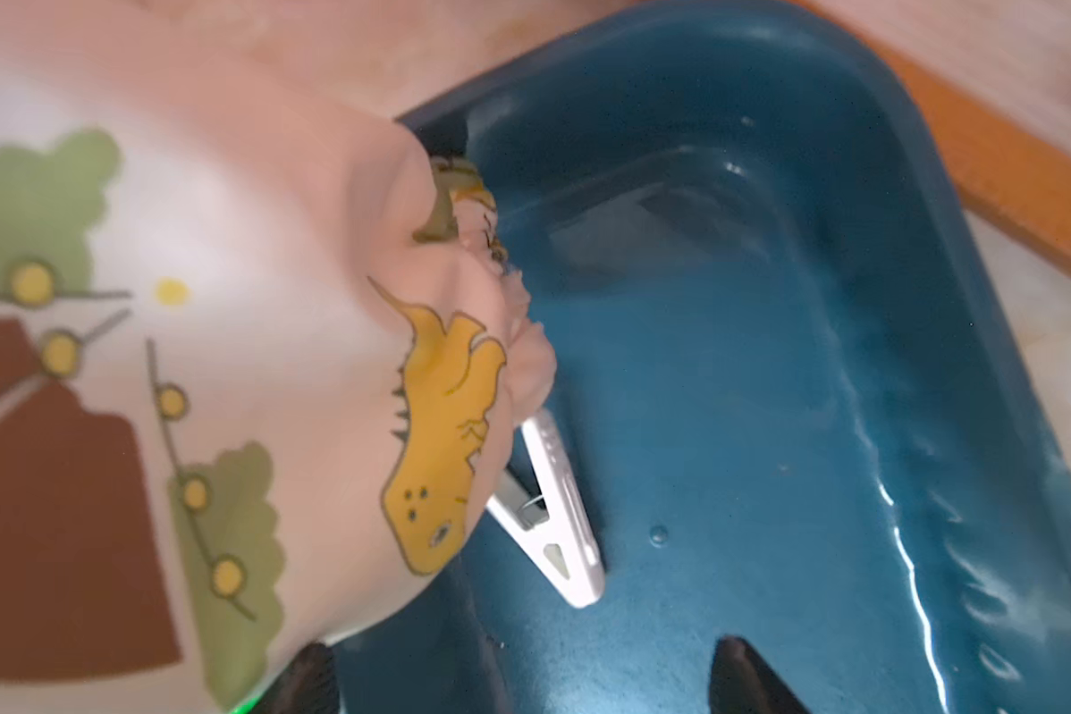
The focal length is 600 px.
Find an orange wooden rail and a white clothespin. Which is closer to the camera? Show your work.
Orange wooden rail: pixel (1048, 189), depth ≈ 15.3 cm
White clothespin: pixel (560, 523), depth ≈ 18.5 cm
Depths: 15.3 < 18.5
Closer to the camera: orange wooden rail
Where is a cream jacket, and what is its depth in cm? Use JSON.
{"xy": [213, 189], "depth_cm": 7.4}
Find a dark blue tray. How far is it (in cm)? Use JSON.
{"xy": [954, 339], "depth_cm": 12.9}
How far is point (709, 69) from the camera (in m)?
0.157
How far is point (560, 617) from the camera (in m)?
0.199
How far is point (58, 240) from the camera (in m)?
0.064
